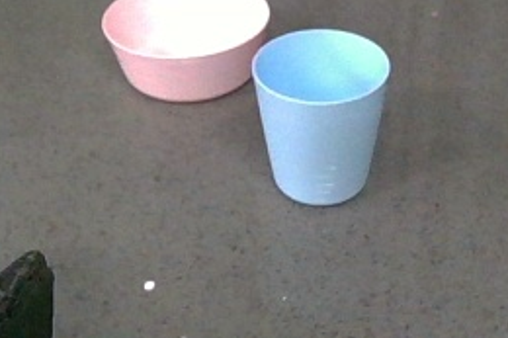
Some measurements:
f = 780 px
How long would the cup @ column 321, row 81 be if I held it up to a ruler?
Maybe 4.0 inches.
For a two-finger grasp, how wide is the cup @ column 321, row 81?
Roughly 2.5 inches.
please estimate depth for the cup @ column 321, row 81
18.7 inches, roughly.
